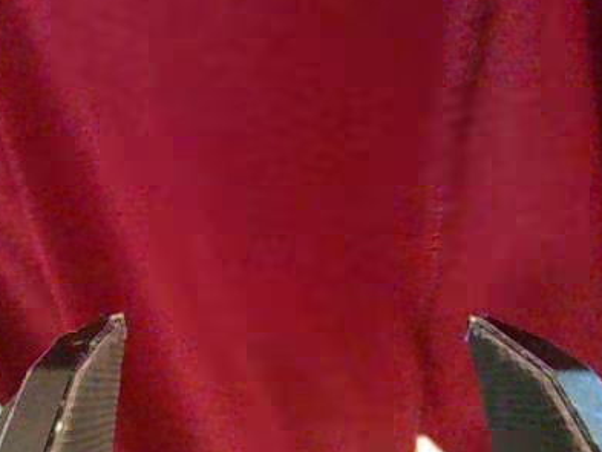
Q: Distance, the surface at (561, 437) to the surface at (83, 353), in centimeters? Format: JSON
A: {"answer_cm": 7}
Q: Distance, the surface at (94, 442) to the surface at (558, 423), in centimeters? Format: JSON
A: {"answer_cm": 6}
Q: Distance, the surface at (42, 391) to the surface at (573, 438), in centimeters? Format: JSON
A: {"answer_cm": 7}
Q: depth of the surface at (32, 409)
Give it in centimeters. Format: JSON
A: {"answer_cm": 8}
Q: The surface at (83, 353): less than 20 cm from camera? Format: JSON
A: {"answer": true}
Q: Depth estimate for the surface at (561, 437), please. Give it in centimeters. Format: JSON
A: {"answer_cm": 8}
